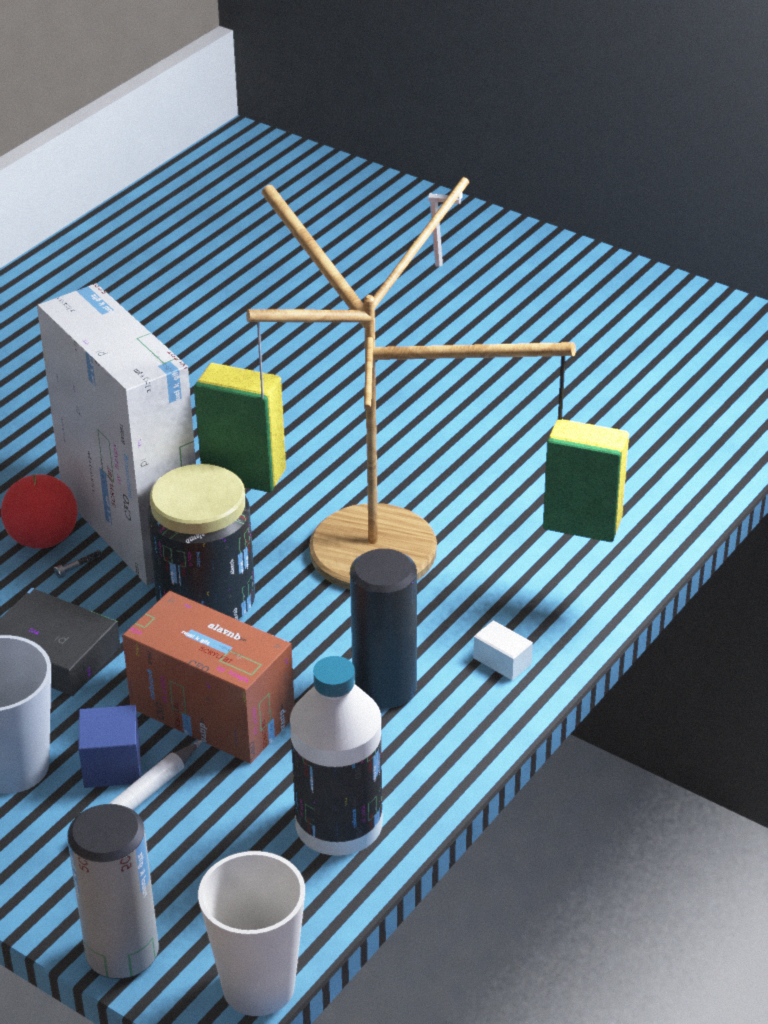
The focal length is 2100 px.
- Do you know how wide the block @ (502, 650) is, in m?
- To grasp the block @ (502, 650), the gripper must open about 0.04 m.
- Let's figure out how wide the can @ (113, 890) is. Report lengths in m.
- The width of the can @ (113, 890) is 0.05 m.
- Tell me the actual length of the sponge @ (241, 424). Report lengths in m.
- The length of the sponge @ (241, 424) is about 0.10 m.
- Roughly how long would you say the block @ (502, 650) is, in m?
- From one end to the other, the block @ (502, 650) is roughly 0.05 m.
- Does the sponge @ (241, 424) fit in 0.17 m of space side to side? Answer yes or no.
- Yes.
